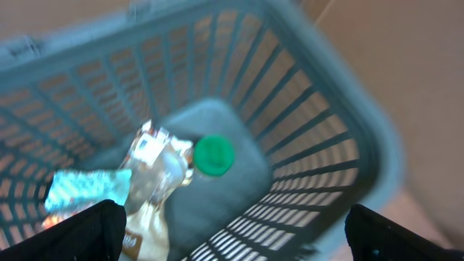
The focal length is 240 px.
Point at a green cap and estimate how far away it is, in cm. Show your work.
Location: (214, 156)
Endpoints: (193, 155), (235, 155)
Size in the image = 235 - 193 = 42 px
Physical size ~ 6.9 cm
Depth = focal length * physical size / size in the image = 240 * 6.9 / 42 = 39.4 cm
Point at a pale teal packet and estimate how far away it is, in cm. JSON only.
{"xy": [83, 189], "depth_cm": 36.7}
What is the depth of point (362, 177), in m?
0.246
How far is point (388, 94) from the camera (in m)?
0.513
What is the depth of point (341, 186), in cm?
26.3
